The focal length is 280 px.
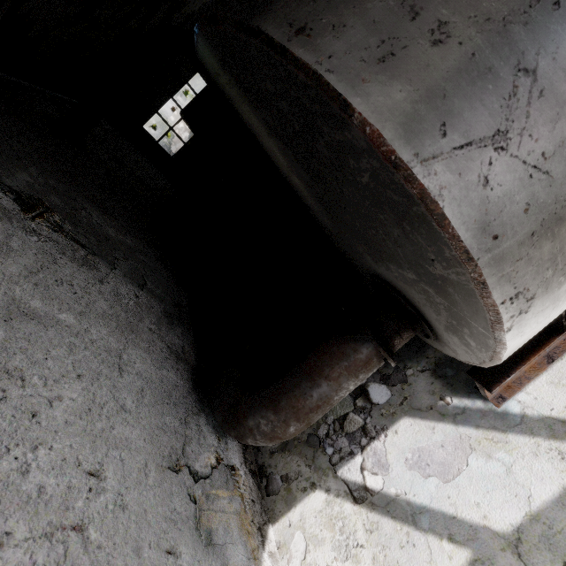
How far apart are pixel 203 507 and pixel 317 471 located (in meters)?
1.32

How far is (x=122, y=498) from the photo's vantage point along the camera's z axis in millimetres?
2186

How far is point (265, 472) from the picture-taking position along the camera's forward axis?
12.2 feet

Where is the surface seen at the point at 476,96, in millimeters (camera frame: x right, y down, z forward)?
(735, -708, 1076)

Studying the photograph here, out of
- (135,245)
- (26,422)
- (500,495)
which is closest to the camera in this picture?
(26,422)

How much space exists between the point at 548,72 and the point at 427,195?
625 millimetres

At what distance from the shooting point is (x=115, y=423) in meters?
2.60

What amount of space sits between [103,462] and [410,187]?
2.90 meters

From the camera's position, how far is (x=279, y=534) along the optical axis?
3.15 metres

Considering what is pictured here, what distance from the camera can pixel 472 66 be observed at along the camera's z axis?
1.07 meters

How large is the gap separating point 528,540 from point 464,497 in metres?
0.43

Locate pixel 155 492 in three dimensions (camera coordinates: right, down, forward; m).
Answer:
(-1.10, 1.80, 2.43)

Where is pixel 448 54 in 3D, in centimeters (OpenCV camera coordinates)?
(62, -86, 107)

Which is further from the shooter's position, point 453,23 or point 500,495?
point 500,495

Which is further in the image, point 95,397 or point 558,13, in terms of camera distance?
point 95,397

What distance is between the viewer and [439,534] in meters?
2.41

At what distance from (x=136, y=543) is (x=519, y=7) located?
143 inches

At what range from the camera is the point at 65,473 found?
200 cm

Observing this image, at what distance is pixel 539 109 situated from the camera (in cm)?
108

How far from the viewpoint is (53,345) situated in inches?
105

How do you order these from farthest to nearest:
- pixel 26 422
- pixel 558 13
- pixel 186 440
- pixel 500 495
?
pixel 186 440
pixel 500 495
pixel 26 422
pixel 558 13

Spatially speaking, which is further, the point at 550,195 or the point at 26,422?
the point at 26,422

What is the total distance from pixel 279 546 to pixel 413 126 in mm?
4035
